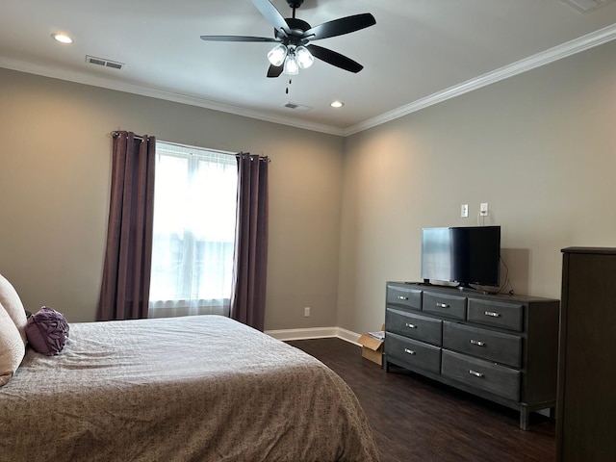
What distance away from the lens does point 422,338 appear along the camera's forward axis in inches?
151

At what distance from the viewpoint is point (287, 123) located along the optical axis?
549cm

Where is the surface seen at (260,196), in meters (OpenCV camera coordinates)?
(-0.59, -0.42, 5.21)

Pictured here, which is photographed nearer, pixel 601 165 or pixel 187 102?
pixel 601 165

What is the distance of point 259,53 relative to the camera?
3633 mm

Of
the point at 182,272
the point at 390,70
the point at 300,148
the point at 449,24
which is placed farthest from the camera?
the point at 300,148

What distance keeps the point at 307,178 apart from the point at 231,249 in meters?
1.42

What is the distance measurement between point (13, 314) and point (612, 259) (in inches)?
109

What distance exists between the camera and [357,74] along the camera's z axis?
400 centimetres

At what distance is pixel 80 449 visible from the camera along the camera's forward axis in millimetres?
1529

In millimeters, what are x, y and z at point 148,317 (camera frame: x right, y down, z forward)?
(-1696, 917, 4488)

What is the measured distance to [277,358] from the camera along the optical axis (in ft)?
7.07

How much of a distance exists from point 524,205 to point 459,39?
1.46 meters

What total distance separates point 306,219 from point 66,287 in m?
2.87

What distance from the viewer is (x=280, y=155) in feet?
17.8

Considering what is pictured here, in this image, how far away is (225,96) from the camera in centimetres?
475

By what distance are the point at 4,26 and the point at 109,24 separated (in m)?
0.89

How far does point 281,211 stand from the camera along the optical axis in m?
5.43

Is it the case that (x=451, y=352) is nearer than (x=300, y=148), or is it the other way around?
(x=451, y=352)

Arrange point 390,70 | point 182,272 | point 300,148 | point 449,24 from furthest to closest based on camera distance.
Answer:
point 300,148 > point 182,272 > point 390,70 > point 449,24

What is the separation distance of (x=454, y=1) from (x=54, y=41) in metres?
3.22

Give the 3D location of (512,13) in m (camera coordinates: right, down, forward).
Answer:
(1.41, -1.49, 2.90)
